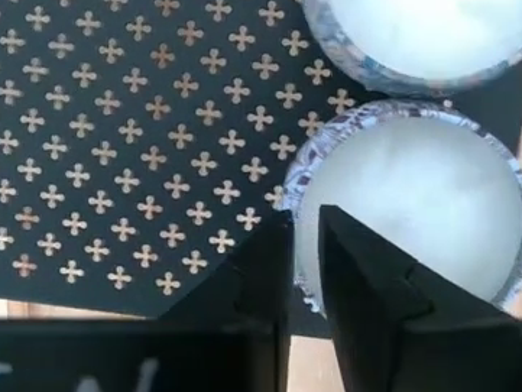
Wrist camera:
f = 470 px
To reach the small patterned candle tin at (401,162), the hand has to go right.
In this image, the depth of the small patterned candle tin at (401,162) is roughly 10.8 centimeters.
Pointing the TCP at the small patterned candle tin at (401,162) means moving it in the image up.
